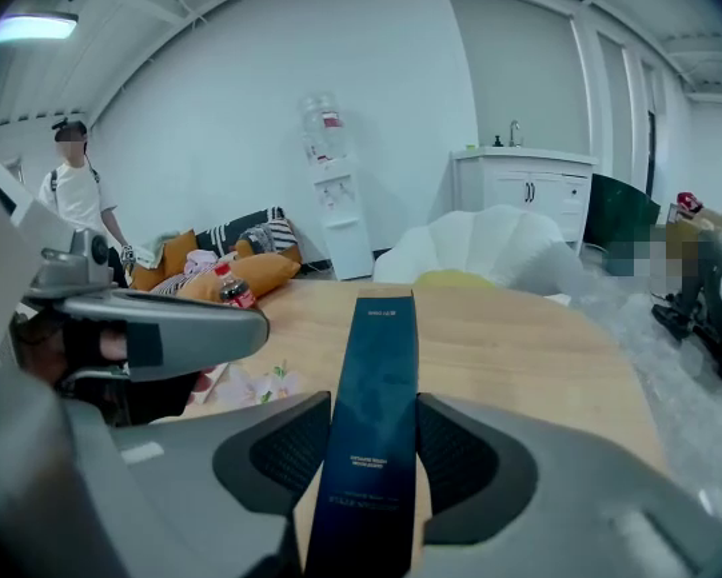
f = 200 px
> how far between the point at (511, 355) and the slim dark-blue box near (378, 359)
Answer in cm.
23.9 cm.
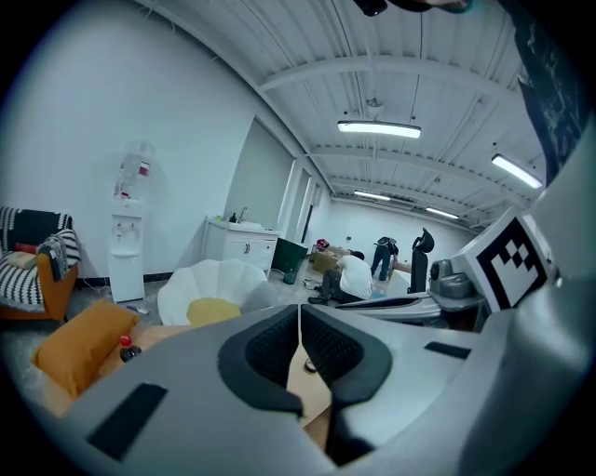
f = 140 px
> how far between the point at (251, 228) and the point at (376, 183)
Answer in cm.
392.7 cm.
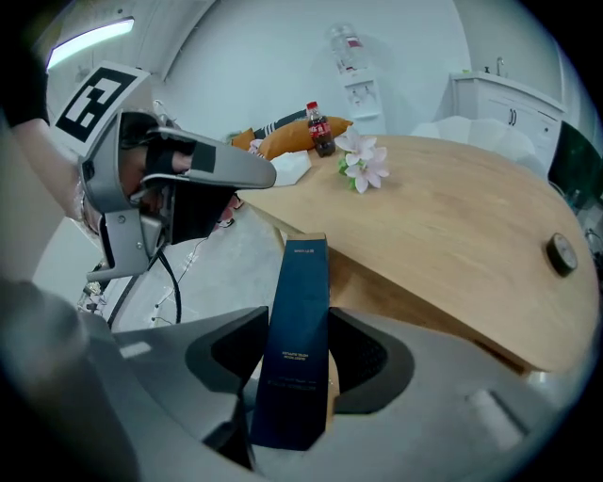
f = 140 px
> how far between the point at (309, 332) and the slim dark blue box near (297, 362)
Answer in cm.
2.1 cm.
